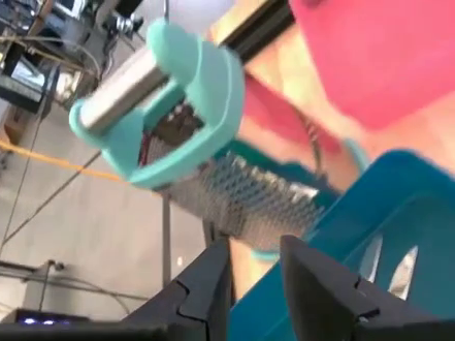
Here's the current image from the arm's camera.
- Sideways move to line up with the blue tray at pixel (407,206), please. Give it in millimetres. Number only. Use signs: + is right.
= 153
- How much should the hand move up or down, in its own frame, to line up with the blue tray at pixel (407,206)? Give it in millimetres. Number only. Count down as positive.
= 58
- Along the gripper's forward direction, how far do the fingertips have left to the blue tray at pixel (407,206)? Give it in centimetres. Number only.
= 17
